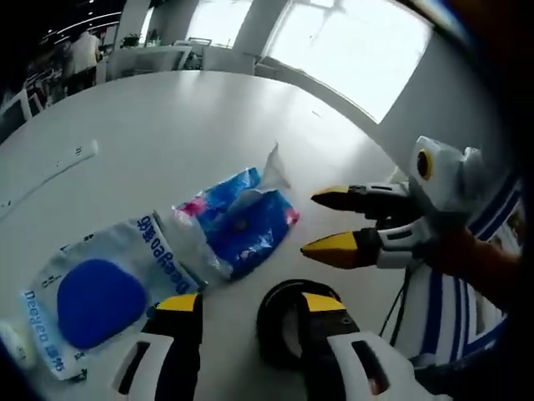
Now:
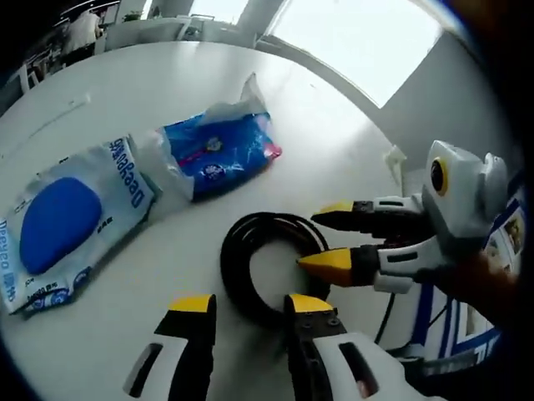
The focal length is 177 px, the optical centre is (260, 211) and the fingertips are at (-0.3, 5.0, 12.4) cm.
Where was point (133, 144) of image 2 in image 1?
[160, 222]
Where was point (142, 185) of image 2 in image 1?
[186, 277]
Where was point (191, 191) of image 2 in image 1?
[229, 275]
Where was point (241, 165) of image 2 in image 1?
[268, 242]
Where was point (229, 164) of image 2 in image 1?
[258, 242]
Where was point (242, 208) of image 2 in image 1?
[272, 279]
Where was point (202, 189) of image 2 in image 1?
[237, 271]
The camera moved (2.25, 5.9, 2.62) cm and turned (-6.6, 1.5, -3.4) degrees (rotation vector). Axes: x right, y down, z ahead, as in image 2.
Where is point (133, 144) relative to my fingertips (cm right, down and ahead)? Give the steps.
In image 1: (160, 222)
Lens distortion: too large to triangulate
Depth ≈ 14.7 cm
Right of the camera ≈ -13.9 cm
Down from the camera ≈ -7.4 cm
Offset = (right, down, depth) - fingertips = (-13.9, -7.4, 14.7) - (-0.3, 5.0, 12.4) = (-13.6, -12.4, 2.3) cm
Would closing now pinch that exact spot? no
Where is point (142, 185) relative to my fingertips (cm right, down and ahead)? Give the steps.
In image 1: (186, 277)
Lens distortion: too large to triangulate
Depth ≈ 13.4 cm
Right of the camera ≈ -10.7 cm
Down from the camera ≈ -2.4 cm
Offset = (right, down, depth) - fingertips = (-10.7, -2.4, 13.4) - (-0.3, 5.0, 12.4) = (-10.4, -7.4, 1.0) cm
Would closing now pinch that exact spot? no
